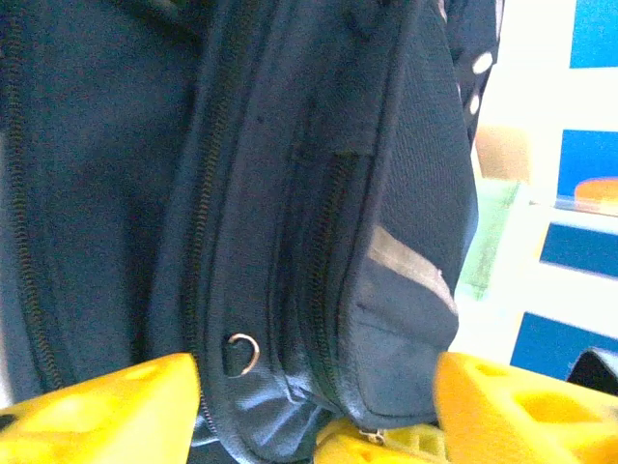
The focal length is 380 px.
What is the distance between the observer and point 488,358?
0.80m

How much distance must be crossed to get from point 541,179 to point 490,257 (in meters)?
0.28

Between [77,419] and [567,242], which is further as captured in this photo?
[567,242]

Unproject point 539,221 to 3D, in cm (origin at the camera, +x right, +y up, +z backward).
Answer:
(51.6, 1.8, -84.8)

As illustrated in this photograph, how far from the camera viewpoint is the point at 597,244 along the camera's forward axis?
78.1cm

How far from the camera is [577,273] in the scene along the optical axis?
778 millimetres

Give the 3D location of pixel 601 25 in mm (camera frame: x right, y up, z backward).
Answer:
(342, 239, -443)

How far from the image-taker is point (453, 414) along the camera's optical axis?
0.08 m

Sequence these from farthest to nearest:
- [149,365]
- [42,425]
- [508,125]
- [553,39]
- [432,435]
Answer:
1. [508,125]
2. [553,39]
3. [432,435]
4. [149,365]
5. [42,425]

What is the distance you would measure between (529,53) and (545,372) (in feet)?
1.95

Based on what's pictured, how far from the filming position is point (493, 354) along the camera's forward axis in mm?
793

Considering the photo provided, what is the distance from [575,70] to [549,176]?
0.30m

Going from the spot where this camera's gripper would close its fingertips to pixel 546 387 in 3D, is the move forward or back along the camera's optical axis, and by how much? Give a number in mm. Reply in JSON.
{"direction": "back", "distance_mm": 22}

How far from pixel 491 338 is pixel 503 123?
1.460 feet

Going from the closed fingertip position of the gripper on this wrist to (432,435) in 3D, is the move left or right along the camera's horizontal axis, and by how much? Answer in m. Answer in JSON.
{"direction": "right", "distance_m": 0.050}

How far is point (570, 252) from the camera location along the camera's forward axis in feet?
2.62

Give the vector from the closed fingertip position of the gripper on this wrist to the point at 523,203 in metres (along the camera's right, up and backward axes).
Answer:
(0.387, 0.082, -0.592)

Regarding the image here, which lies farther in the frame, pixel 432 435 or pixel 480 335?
pixel 480 335

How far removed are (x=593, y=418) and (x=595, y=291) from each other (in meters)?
0.88

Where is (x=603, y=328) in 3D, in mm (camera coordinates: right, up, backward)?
(568, -190, -726)

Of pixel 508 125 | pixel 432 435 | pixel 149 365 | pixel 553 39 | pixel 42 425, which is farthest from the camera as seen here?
pixel 508 125

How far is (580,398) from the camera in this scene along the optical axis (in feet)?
0.22

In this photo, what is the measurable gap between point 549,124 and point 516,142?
8.0cm

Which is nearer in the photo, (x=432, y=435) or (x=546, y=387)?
(x=546, y=387)

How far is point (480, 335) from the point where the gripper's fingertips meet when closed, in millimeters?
833

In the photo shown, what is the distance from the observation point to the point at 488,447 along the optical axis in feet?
0.22

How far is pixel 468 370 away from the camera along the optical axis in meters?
0.08
